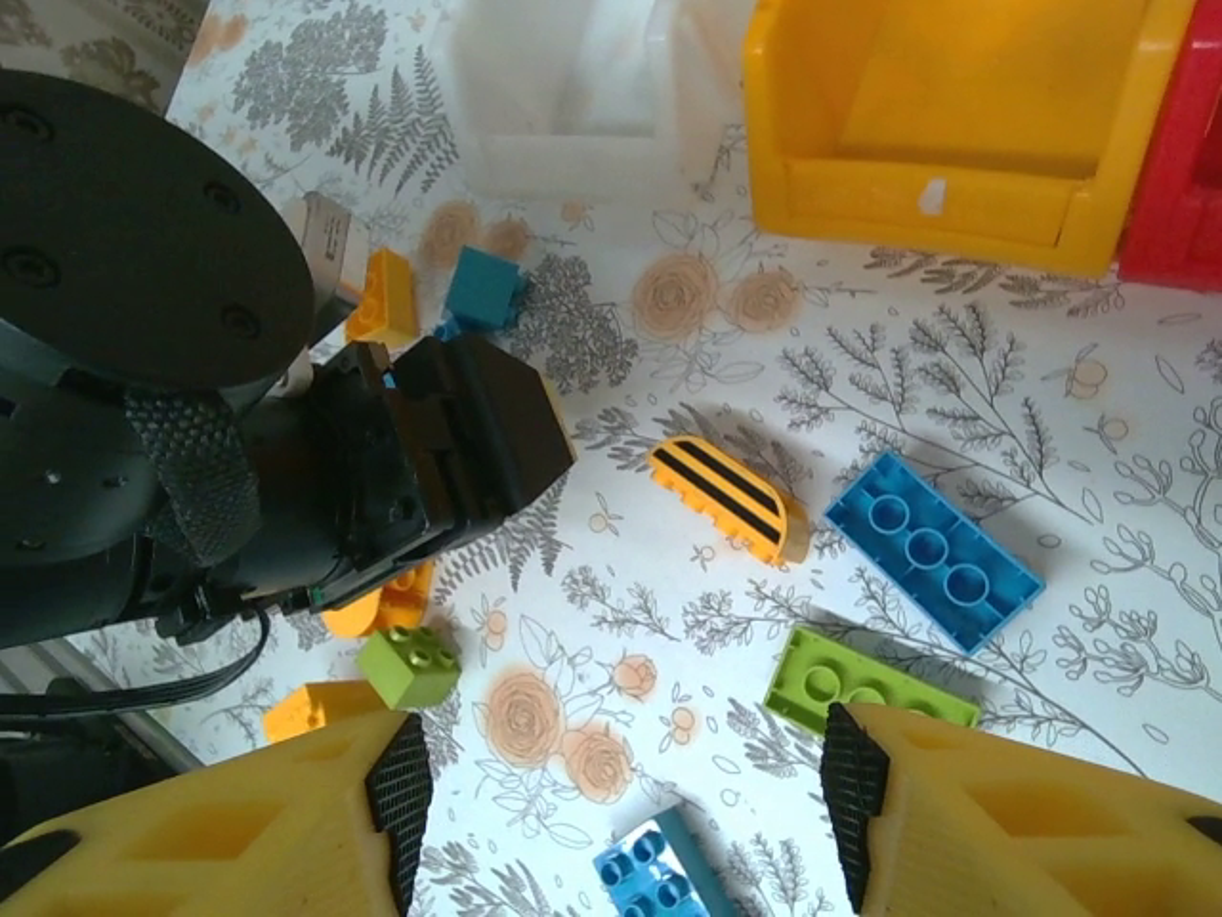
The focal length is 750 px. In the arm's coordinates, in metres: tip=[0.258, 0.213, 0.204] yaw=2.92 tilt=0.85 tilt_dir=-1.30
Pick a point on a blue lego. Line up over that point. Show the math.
Blue lego: at (965, 581)
Where the gripper would land: (888, 695)
Offset right in the image ~ 0.030 m
Offset up in the image ~ 0.033 m
Image right, in the arm's axes = (cos(yaw), sin(yaw)) = (cos(2.92), sin(2.92)) = (-0.976, 0.220)
Image up, in the arm's axes = (-sin(yaw), cos(yaw)) = (-0.220, -0.976)
Move = offset right * image right + offset up * image up = 0.030 * (-0.976, 0.220) + 0.033 * (-0.220, -0.976) = (-0.037, -0.026) m
New position = tip + move = (0.258, 0.213) + (-0.037, -0.026) = (0.221, 0.187) m
Length of the move = sqrt((-0.037)**2 + (-0.026)**2) = 0.045 m
Already lined up (within 0.02 m)? 0.045 >= 0.02, so no
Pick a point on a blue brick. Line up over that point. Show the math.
Blue brick: at (485, 287)
Where the gripper would land: (888, 695)
Offset right in the image ~ -0.158 m
Offset up in the image ~ 0.187 m
Image right, in the arm's axes = (cos(yaw), sin(yaw)) = (cos(2.92), sin(2.92)) = (-0.976, 0.220)
Image up, in the arm's axes = (-sin(yaw), cos(yaw)) = (-0.220, -0.976)
Move = offset right * image right + offset up * image up = -0.158 * (-0.976, 0.220) + 0.187 * (-0.220, -0.976) = (0.113, -0.217) m
New position = tip + move = (0.258, 0.213) + (0.113, -0.217) = (0.371, -0.004) m
Length of the move = sqrt(0.113**2 + (-0.217)**2) = 0.245 m
Already lined up (within 0.02 m)? 0.245 >= 0.02, so no
